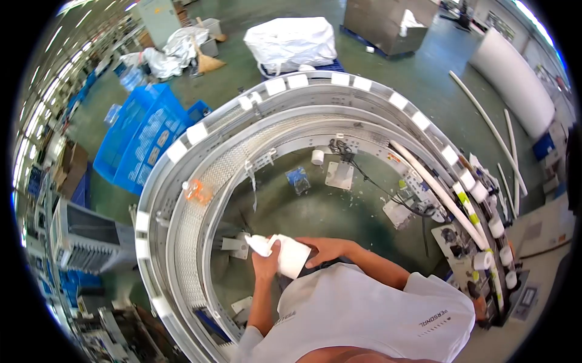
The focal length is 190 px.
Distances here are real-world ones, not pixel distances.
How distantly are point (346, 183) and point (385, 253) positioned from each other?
846 mm

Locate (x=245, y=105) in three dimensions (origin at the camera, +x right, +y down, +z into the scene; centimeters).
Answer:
(-30.7, -38.2, 103.9)

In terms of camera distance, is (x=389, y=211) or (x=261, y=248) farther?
(x=389, y=211)

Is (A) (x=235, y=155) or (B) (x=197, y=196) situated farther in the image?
(A) (x=235, y=155)

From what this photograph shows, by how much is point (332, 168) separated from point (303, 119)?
867mm

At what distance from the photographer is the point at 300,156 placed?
6.277 feet

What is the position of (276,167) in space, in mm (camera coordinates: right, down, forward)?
(-206, -20, 1889)

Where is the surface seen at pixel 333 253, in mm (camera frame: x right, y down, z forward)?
(97, 227, 460)

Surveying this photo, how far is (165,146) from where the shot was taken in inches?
47.61

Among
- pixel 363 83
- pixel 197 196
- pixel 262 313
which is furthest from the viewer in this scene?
pixel 363 83

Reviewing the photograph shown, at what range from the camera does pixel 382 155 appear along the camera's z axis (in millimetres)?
1049

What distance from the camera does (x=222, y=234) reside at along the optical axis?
1287 millimetres

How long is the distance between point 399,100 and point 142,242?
1867 mm

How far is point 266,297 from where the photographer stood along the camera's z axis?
408 mm

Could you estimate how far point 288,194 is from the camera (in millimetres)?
1689

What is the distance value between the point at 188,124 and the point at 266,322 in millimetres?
1624

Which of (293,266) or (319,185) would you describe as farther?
(319,185)

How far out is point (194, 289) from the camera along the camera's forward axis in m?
0.72

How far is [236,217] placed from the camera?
1710 mm

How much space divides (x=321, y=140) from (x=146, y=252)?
4.086ft

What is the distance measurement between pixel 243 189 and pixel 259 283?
137.5 centimetres

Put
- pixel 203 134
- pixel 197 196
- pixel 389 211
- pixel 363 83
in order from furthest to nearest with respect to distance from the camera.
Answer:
pixel 389 211, pixel 363 83, pixel 203 134, pixel 197 196

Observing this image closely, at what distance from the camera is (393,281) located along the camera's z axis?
1.256 ft
